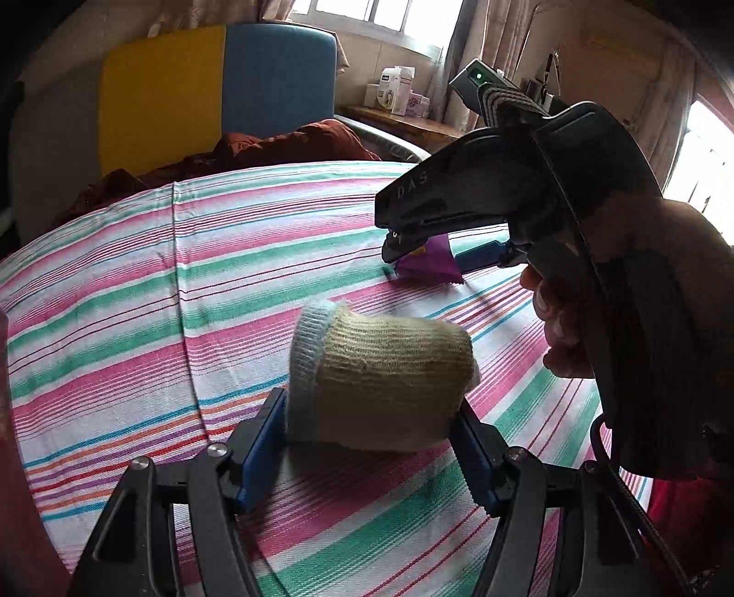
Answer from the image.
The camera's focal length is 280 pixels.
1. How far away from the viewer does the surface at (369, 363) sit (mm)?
Around 96 millimetres.
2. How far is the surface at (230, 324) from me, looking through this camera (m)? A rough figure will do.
Somewhere near 0.15 metres.
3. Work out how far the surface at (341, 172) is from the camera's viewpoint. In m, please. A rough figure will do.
Around 0.35 metres.
